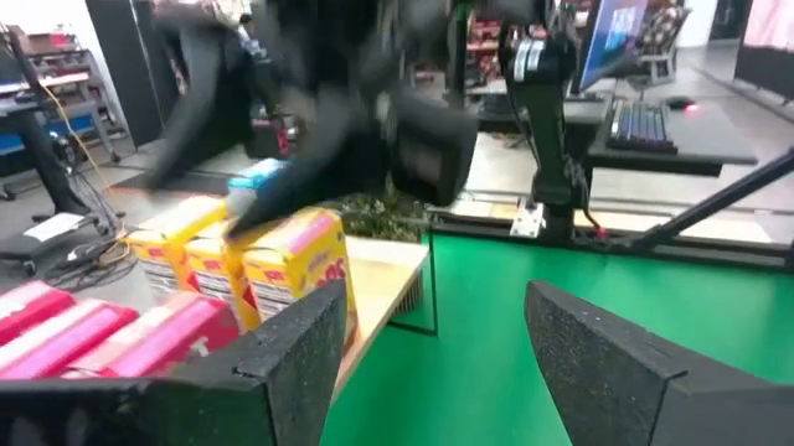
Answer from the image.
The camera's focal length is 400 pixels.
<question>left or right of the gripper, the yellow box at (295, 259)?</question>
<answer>Easy: left.</answer>
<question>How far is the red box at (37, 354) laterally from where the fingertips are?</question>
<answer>192 mm to the left, roughly.</answer>
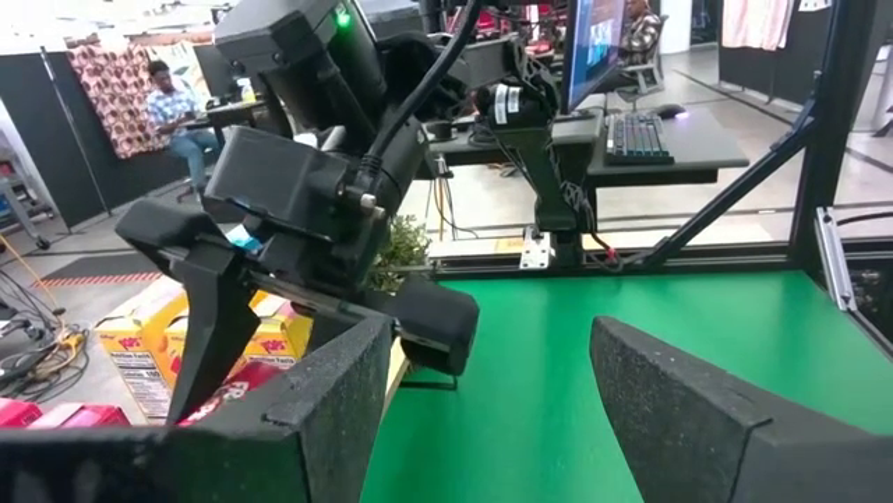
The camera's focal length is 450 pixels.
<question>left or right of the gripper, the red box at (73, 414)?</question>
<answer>Easy: left.</answer>
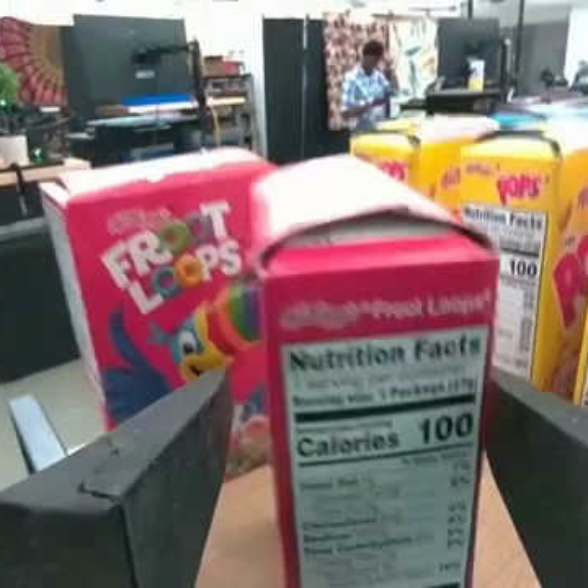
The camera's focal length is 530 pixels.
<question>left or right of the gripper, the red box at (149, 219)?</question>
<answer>Easy: left.</answer>
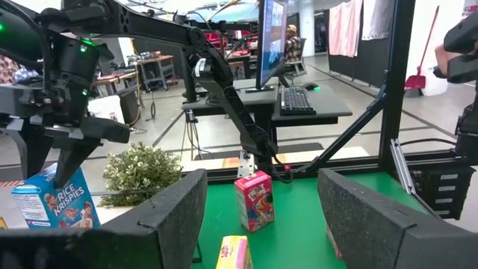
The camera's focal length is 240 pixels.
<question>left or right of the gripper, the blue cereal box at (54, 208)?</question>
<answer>Easy: left.</answer>
